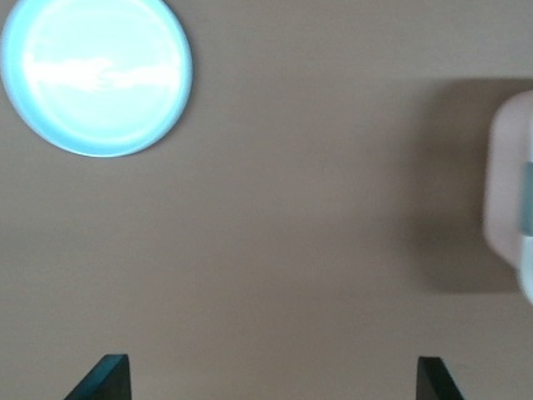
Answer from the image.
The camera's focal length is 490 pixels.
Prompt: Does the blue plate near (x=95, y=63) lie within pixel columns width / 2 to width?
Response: No.

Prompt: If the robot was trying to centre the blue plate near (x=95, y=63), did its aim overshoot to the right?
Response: Yes.

